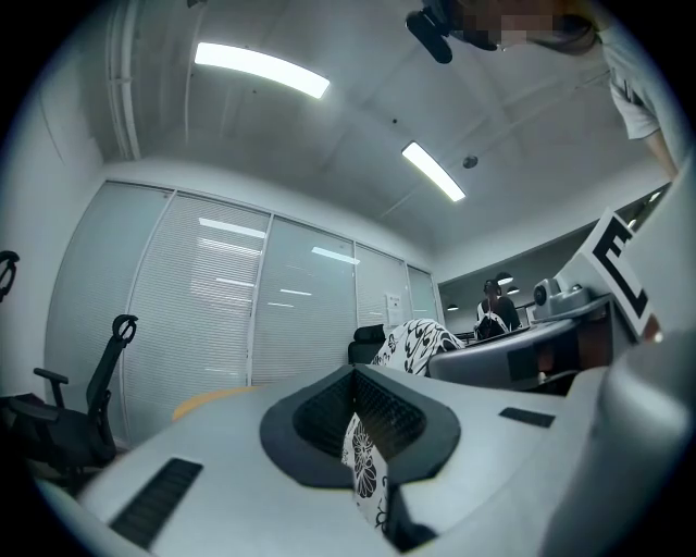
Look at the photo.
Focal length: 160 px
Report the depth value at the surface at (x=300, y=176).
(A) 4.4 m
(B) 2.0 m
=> B
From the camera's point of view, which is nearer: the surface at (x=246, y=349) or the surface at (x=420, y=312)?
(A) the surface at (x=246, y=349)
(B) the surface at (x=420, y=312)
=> A
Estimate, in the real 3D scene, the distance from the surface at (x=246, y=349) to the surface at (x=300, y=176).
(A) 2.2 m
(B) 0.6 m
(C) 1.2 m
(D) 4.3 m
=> A
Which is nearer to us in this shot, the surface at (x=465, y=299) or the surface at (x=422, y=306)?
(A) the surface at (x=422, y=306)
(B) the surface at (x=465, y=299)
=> A
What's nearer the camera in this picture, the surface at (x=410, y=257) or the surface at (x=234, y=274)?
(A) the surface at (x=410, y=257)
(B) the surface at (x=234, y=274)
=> B
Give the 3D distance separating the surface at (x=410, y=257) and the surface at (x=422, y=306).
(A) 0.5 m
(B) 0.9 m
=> B
